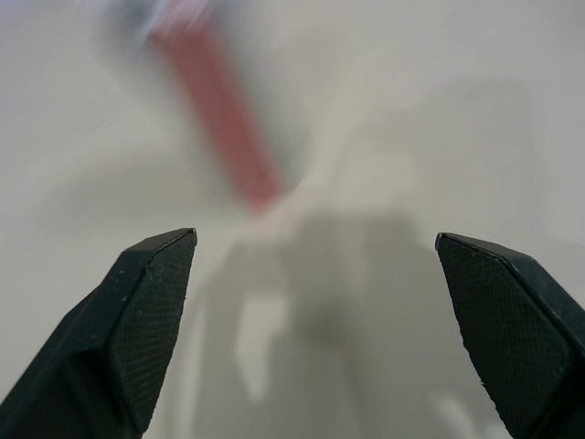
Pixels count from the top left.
> Which is the more faraway one, the spot at pixel (170, 288) or the spot at pixel (314, 227)?
the spot at pixel (314, 227)
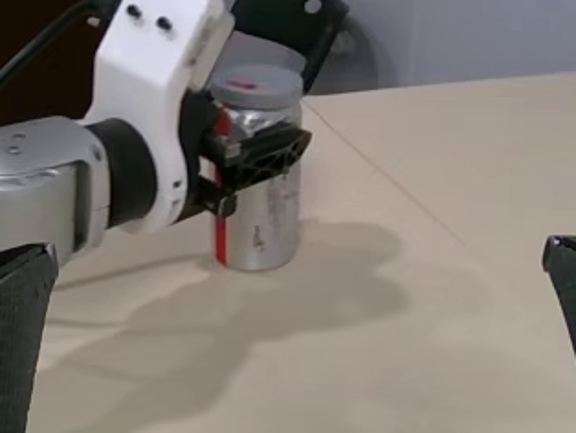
> Which is the more faraway one, the spot at pixel (145, 147) or the spot at pixel (2, 274)?
the spot at pixel (145, 147)
